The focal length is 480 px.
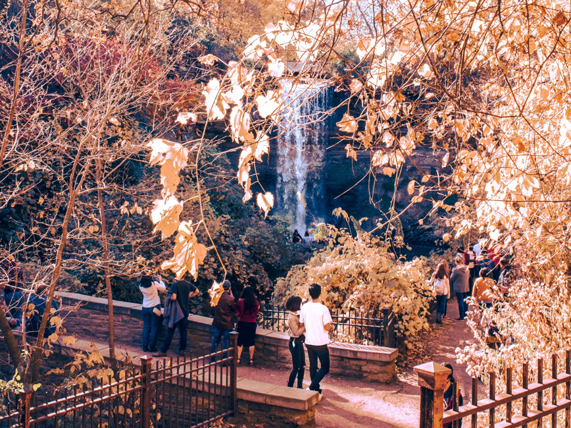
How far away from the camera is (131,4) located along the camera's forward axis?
39.7ft

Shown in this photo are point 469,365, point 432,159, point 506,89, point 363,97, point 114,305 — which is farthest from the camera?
point 432,159

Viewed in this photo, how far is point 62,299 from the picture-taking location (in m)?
10.2

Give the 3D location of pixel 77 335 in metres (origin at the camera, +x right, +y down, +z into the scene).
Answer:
(-4.34, 2.54, 10.12)

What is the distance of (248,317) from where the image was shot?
8297 mm

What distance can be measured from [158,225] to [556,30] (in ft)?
14.9

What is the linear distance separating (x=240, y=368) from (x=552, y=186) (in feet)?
19.0

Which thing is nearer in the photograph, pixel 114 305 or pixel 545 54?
pixel 545 54

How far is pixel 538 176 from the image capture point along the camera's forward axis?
4699 mm

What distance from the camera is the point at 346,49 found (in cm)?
2486

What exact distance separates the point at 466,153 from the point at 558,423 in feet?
9.12

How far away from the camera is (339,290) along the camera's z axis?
10.1 meters

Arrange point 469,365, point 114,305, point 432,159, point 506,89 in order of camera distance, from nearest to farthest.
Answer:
point 506,89 → point 469,365 → point 114,305 → point 432,159

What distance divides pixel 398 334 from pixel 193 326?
3.99 metres

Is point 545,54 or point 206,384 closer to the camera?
point 545,54

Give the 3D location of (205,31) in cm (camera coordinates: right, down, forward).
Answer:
(-299, -684, 1812)

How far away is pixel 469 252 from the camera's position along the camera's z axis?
12.4m

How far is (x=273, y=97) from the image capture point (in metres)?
2.99

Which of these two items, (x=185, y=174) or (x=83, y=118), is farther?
(x=185, y=174)

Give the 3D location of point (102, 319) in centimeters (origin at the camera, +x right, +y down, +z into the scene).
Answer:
(-379, 217, 1002)

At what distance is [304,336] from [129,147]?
407cm

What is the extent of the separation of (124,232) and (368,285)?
666cm

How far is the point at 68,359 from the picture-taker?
855cm
